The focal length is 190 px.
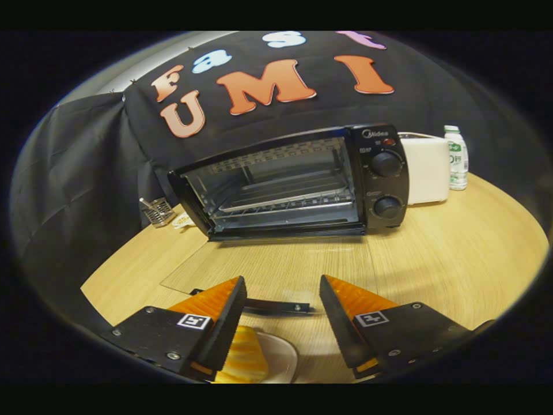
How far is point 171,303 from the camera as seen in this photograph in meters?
0.259

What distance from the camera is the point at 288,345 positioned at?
14.6cm

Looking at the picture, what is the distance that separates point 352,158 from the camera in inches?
8.27

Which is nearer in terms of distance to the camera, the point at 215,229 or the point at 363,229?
the point at 363,229

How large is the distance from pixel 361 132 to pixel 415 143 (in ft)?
0.498

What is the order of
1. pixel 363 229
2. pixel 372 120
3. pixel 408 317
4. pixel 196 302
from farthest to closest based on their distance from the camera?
pixel 372 120, pixel 363 229, pixel 196 302, pixel 408 317

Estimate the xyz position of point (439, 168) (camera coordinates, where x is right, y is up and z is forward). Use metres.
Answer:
(0.301, 0.088, 0.244)

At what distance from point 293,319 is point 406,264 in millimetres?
167

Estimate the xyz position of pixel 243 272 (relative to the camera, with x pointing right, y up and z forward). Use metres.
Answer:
(-0.057, -0.126, 0.300)

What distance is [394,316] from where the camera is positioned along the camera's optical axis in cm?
6.3

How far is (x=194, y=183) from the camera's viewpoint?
1.096ft

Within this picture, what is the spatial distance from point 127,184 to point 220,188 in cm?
148.6

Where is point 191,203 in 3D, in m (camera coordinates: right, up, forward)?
(-0.166, 0.011, 0.343)

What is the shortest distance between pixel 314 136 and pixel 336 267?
202mm

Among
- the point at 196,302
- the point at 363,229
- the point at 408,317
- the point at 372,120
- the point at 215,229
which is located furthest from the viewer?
the point at 372,120

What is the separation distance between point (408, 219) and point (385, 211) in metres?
0.115

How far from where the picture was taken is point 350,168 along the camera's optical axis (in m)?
0.220

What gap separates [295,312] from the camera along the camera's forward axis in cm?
16.0

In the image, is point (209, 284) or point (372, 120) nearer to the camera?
point (209, 284)

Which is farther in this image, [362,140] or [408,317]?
[362,140]

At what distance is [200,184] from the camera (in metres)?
0.347

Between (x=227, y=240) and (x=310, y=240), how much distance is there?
16.4cm

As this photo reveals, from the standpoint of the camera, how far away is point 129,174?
49.60 inches
